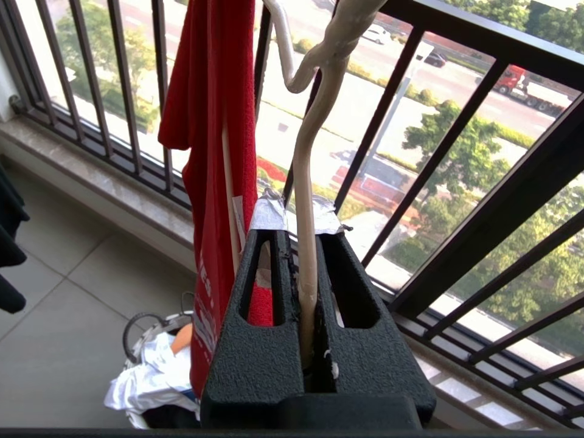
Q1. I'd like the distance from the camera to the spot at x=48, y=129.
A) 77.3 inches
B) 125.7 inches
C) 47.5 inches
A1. C

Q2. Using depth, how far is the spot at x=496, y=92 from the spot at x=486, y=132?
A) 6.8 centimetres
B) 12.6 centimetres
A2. A

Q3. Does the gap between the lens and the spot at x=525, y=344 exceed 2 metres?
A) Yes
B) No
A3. B

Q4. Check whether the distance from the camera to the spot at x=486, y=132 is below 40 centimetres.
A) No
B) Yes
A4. A

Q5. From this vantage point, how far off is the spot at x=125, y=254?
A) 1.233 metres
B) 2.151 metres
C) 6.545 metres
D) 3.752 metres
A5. A

